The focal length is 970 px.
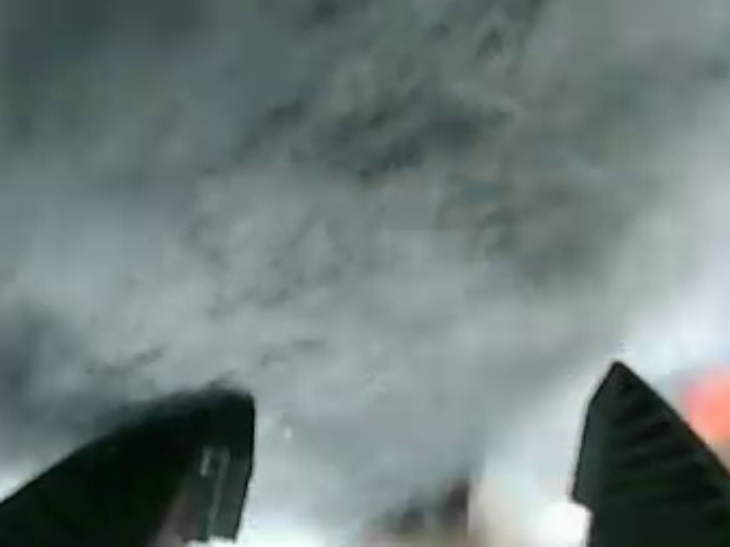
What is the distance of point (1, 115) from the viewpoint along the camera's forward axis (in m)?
0.070

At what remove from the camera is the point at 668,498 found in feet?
0.364

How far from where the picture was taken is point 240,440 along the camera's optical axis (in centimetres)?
12.2

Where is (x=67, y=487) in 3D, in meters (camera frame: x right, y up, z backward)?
(-0.033, -0.024, -0.105)

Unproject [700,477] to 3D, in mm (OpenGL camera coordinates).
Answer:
(37, -22, -114)

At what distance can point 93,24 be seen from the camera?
0.218 feet

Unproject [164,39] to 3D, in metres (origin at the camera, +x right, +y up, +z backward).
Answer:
(-0.015, 0.017, -0.070)

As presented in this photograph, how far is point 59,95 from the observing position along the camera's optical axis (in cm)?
7.0

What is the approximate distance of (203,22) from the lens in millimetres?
71

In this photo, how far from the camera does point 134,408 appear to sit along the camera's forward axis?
0.358 ft

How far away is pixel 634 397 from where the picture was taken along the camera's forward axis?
0.129 m

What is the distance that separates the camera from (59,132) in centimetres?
7.3
